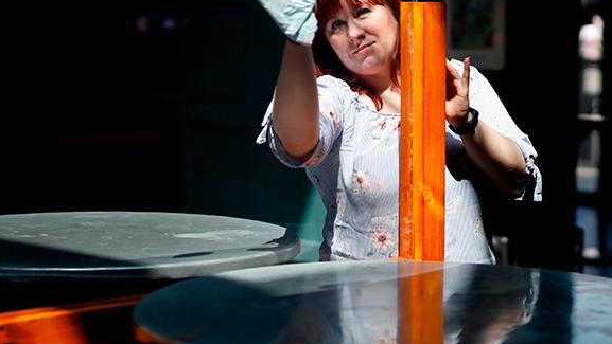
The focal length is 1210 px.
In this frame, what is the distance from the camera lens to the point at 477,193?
262 centimetres

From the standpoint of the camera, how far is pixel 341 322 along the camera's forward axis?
1803 mm

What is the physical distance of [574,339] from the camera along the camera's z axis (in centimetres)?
169

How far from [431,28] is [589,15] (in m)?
7.05

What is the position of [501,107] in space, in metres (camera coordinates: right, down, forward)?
(0.41, -0.14, 2.55)

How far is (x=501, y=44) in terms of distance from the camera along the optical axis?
5.50 meters

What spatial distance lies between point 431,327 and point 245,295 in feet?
1.14

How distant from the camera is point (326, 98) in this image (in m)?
2.50

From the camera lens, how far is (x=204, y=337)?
168cm

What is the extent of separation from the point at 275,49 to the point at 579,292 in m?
1.99

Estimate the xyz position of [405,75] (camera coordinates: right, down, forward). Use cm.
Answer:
(21, -20, 252)

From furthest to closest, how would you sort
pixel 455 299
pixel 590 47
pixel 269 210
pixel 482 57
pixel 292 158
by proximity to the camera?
pixel 590 47 → pixel 482 57 → pixel 269 210 → pixel 292 158 → pixel 455 299

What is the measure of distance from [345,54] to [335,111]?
15 cm

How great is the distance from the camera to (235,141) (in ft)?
12.7

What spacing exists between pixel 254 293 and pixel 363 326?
0.90 feet

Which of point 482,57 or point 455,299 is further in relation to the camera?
point 482,57

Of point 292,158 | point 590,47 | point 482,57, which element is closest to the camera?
point 292,158

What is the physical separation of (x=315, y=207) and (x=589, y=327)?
1259 millimetres

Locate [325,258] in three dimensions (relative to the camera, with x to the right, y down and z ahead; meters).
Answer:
(0.04, 0.18, 2.54)

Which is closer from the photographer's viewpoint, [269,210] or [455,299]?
[455,299]

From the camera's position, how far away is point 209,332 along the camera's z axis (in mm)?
1707

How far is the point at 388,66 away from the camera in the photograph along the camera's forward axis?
8.61 ft

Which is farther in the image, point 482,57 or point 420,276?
point 482,57
